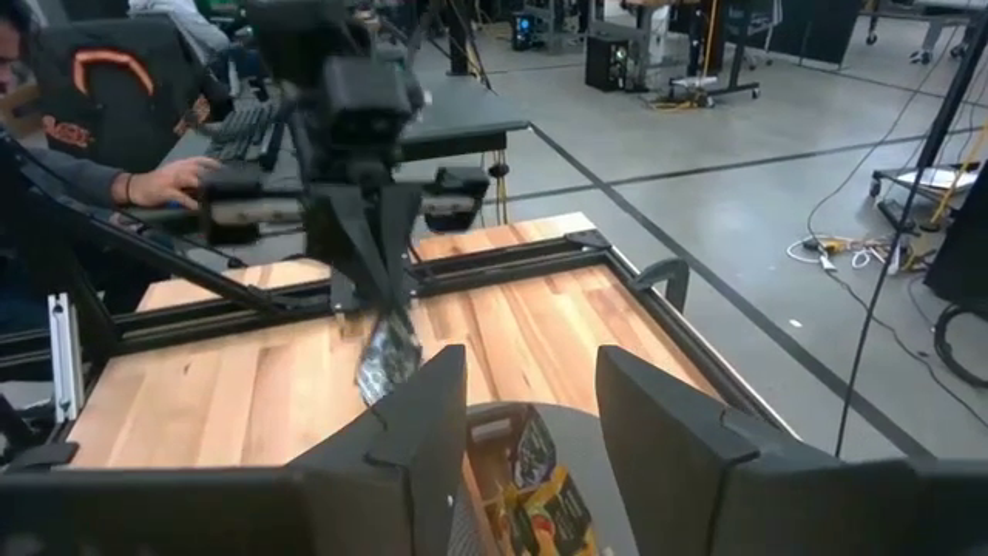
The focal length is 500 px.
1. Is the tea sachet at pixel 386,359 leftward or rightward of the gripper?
It's left for the tea sachet at pixel 386,359.
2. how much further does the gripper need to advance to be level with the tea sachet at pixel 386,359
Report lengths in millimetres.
The tea sachet at pixel 386,359: 149 millimeters.
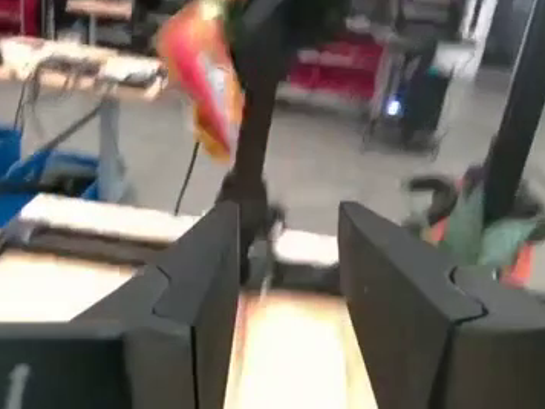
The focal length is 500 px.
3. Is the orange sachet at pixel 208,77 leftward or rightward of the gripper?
It's left for the orange sachet at pixel 208,77.
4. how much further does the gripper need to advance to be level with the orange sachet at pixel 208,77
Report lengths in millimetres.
The orange sachet at pixel 208,77: 67 millimeters.
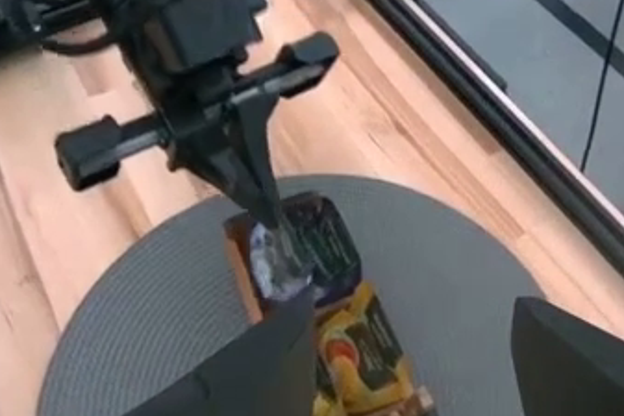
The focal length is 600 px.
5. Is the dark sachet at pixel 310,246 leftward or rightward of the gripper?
It's left for the dark sachet at pixel 310,246.
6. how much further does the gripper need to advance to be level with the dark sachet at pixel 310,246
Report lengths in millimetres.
The dark sachet at pixel 310,246: 260 millimeters.
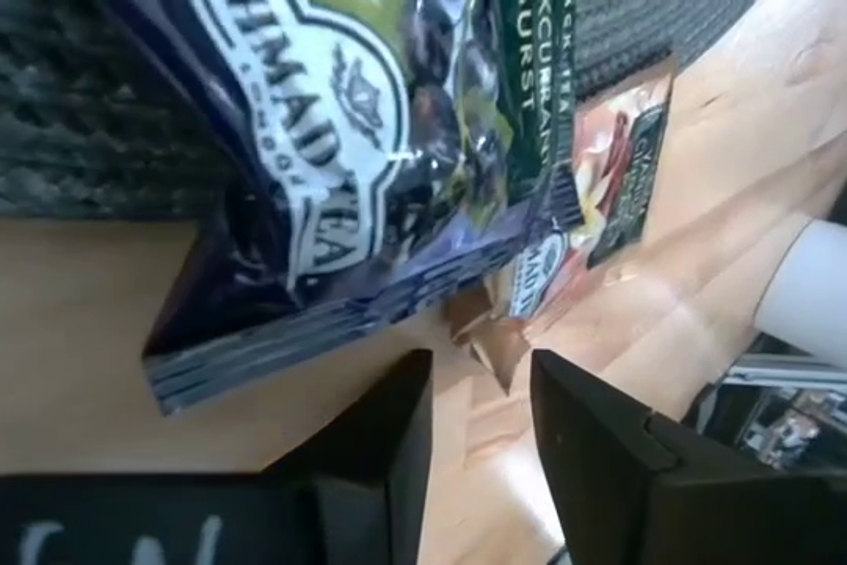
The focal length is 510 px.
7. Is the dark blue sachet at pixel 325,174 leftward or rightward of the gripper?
It's left for the dark blue sachet at pixel 325,174.
